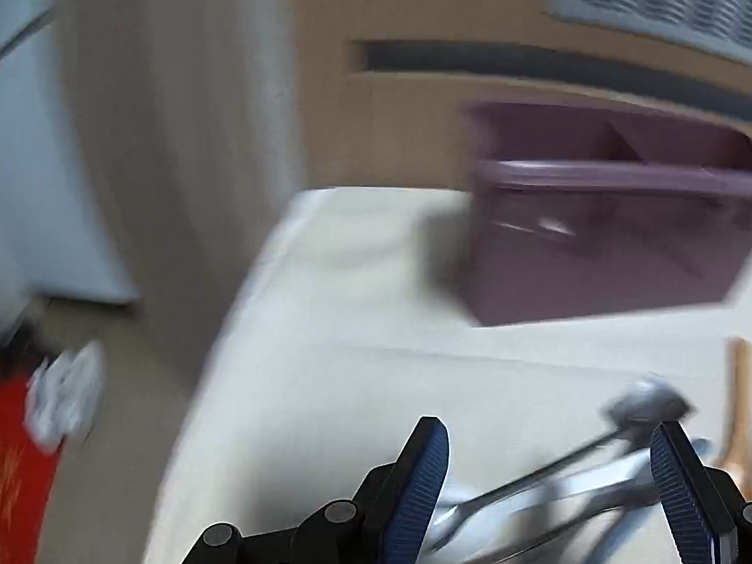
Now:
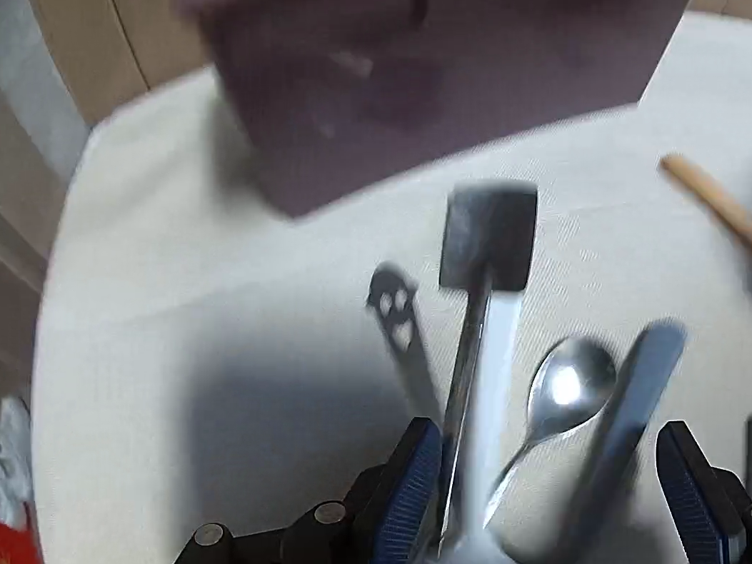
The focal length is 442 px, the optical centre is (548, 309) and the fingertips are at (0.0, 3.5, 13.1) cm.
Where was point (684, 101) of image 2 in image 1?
out of view
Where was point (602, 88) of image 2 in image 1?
[700, 289]
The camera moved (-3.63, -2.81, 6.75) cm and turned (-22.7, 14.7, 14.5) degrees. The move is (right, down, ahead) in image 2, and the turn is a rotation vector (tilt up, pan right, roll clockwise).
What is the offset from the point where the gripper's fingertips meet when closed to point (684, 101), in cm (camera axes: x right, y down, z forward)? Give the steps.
In image 1: out of view, so can't triangulate
Depth ≈ 22.6 cm
Right of the camera ≈ 7.9 cm
Down from the camera ≈ -12.0 cm
From the fingertips = (right, down, depth) - fingertips = (7.9, -12.0, 22.6) - (0.0, 3.5, 13.1) = (7.9, -15.5, 9.5) cm
Between the fingers? no
